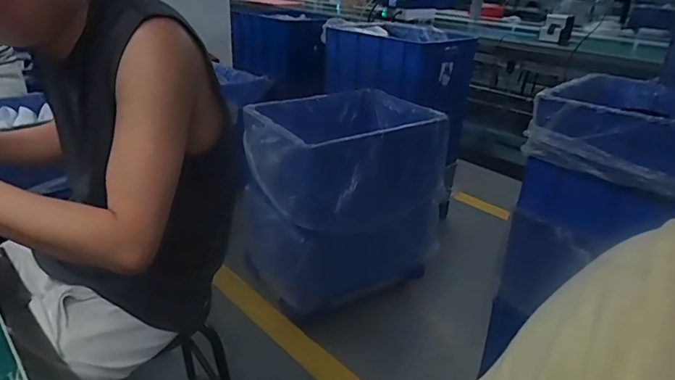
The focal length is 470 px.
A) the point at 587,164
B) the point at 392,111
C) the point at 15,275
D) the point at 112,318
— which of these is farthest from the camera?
the point at 392,111

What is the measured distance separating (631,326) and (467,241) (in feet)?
6.36

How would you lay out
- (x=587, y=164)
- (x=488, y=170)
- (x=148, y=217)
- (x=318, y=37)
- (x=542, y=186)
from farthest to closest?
(x=488, y=170)
(x=318, y=37)
(x=542, y=186)
(x=587, y=164)
(x=148, y=217)

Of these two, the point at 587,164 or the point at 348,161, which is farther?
the point at 348,161

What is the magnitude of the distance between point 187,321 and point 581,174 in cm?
84.4

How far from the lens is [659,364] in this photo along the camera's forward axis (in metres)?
0.19

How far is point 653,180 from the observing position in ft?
2.91

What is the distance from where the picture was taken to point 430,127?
145.3 cm

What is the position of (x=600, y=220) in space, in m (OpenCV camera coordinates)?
(0.558, 0.064, 1.003)

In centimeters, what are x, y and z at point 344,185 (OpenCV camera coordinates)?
(1.9, -1.3, 129.9)

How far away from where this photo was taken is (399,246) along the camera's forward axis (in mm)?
1568

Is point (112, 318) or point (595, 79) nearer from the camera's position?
point (112, 318)

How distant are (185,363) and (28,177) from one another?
672mm

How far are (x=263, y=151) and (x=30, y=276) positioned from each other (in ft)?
2.17

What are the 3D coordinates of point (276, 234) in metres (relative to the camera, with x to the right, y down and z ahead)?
(-0.191, 0.139, 1.475)

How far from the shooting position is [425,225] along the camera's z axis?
5.325 feet

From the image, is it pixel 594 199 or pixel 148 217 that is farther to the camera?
pixel 594 199

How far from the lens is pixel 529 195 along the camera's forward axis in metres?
1.12

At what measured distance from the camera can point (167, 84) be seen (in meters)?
0.66

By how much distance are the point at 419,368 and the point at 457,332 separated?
0.17 meters

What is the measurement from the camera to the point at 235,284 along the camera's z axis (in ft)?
5.12

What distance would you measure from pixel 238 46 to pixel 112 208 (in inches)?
79.28

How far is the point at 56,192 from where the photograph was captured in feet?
2.98
